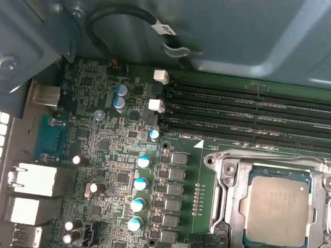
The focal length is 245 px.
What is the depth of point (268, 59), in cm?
15.7
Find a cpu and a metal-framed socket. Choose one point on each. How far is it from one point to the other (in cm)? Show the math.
Cpu: pixel (277, 209), depth ≈ 16.0 cm
Metal-framed socket: pixel (228, 203), depth ≈ 16.3 cm
Offset across the image ≈ 3.3 cm
Depth offset = 16.3 − 16.0 = 0.3 cm
Total distance = √(offset across the image² + depth offset²) = √(3.3² + 0.3²) = 3.3 cm
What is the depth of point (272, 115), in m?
0.17
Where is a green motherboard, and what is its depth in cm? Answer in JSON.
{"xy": [108, 155], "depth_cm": 17.2}
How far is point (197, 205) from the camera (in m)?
0.17
